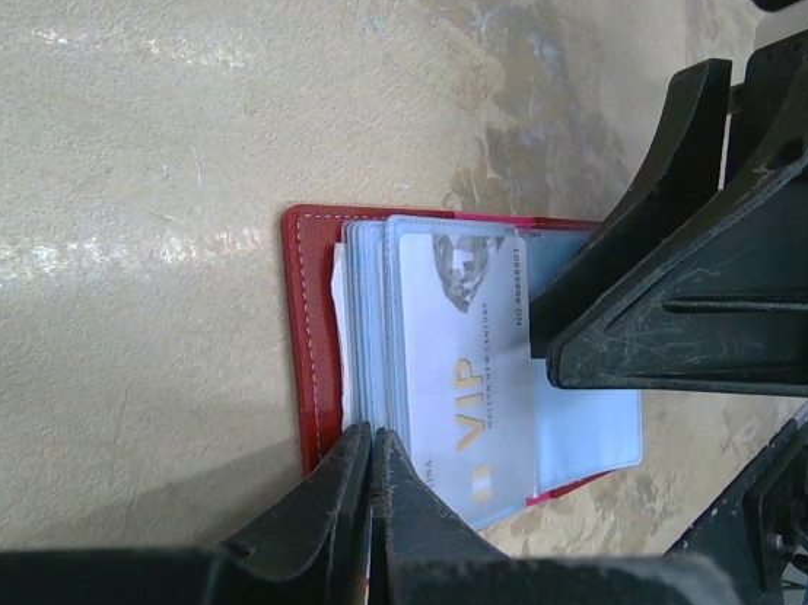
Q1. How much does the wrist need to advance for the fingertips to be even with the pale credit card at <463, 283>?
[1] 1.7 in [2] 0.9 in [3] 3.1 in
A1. 1

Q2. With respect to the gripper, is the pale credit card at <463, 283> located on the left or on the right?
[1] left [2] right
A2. 2

